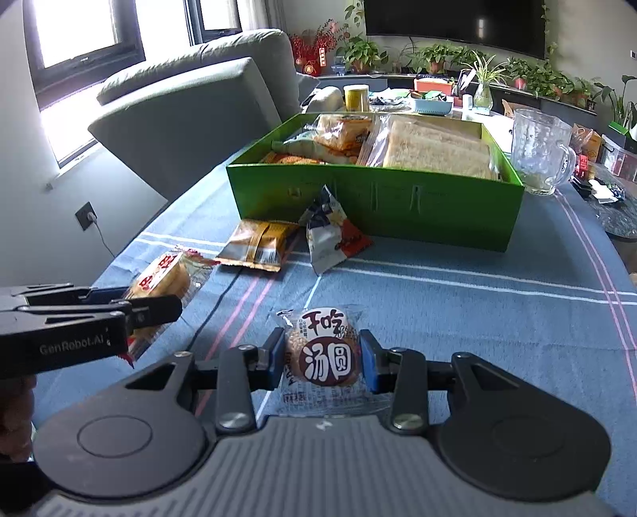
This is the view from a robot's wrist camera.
Operator: Where along the depth axis is pixel (541,335), counting from the camera in metres?
Robot: It's 0.165 metres away.
Operator: Where along the depth axis is pixel (169,333), counting from the camera in metres?
Robot: It's 0.207 metres away.
Operator: Where along the depth axis is pixel (313,197), counting from the camera in metres?
Robot: It's 0.262 metres away.
Operator: Where along the depth axis is pixel (386,205), counting from the camera in metres?
Robot: It's 0.245 metres away.
